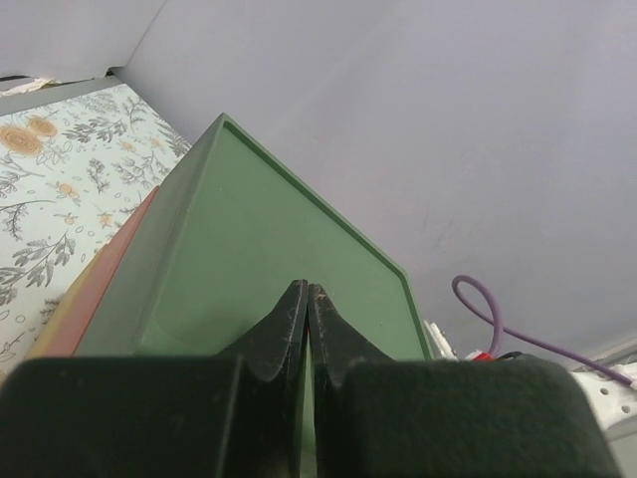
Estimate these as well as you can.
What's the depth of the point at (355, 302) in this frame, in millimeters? Its depth is about 217 millimeters.
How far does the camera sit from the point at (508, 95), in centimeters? 58.5 centimeters, roughly.
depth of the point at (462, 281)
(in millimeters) 747 millimeters or so.
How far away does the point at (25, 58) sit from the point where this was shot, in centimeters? Looks like 45.0 centimeters.
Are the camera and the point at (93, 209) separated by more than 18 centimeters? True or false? True
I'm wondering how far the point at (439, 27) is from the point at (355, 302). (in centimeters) I'd say 50.8 centimeters.
